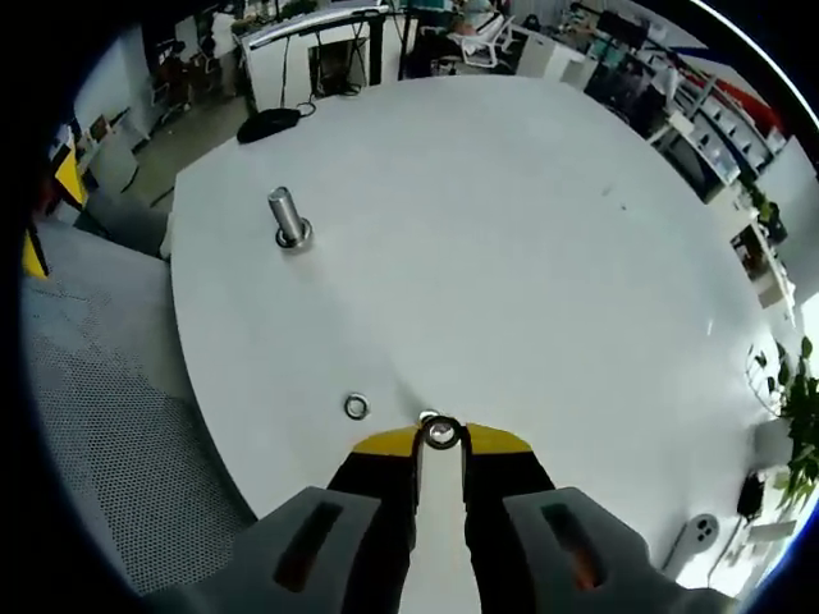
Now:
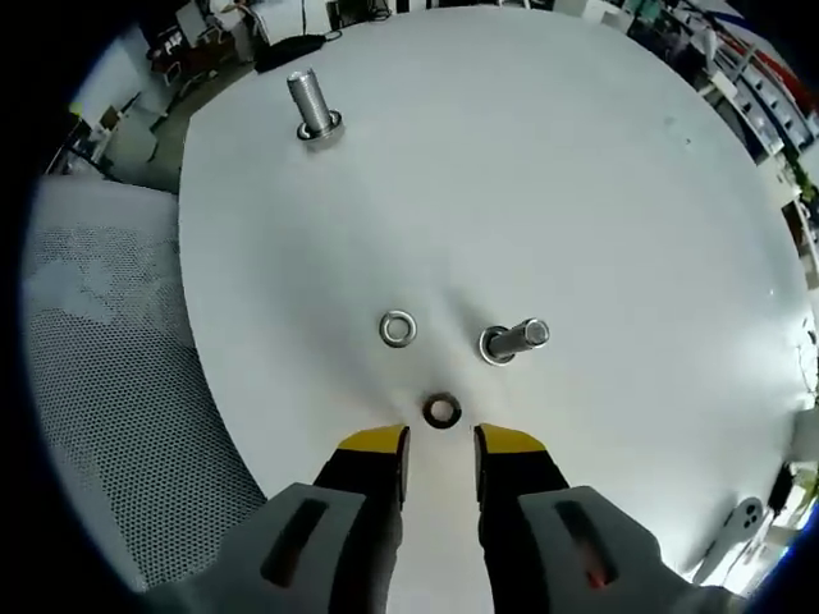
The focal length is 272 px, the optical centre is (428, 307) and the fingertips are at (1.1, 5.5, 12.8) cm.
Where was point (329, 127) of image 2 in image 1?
[303, 236]
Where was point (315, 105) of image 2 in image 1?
[291, 221]
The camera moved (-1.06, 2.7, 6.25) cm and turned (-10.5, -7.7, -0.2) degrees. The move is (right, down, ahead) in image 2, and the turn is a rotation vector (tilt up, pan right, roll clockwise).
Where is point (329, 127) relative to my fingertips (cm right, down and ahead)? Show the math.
Match in image 1: (303, 236)
Lens distortion: too large to triangulate
Estimated depth ≈ 15.5 cm
Right of the camera ≈ -7.1 cm
Down from the camera ≈ -13.0 cm
From the fingertips = (right, down, depth) − fingertips = (-7.1, -13.0, 15.5) − (1.1, 5.5, 12.8) = (-8.2, -18.5, 2.7) cm
Would closing now pinch that exact spot? no
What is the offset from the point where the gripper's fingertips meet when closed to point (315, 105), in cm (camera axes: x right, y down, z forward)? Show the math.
Match in image 1: (291, 221)
Lens distortion: too large to triangulate
Estimated depth ≈ 13.4 cm
Right of the camera ≈ -7.6 cm
Down from the camera ≈ -13.7 cm
From the fingertips = (right, down, depth) − fingertips = (-7.6, -13.7, 13.4) − (1.1, 5.5, 12.8) = (-8.7, -19.2, 0.6) cm
Would closing now pinch that exact spot? no
